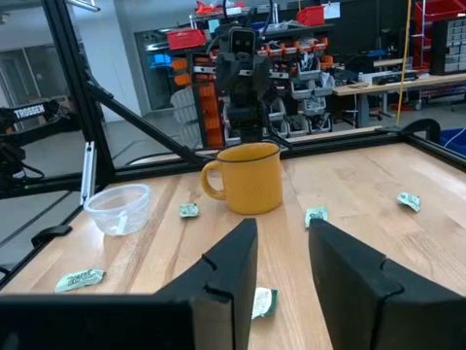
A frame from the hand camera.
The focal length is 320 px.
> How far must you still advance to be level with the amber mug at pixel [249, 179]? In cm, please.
approx. 35.8 centimeters
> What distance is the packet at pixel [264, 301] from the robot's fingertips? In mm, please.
approx. 237 millimeters
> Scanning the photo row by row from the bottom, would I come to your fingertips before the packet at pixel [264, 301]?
no
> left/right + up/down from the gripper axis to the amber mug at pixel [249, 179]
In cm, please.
1.4 centimeters to the left, 11.6 centimeters down
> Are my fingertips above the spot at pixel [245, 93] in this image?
no
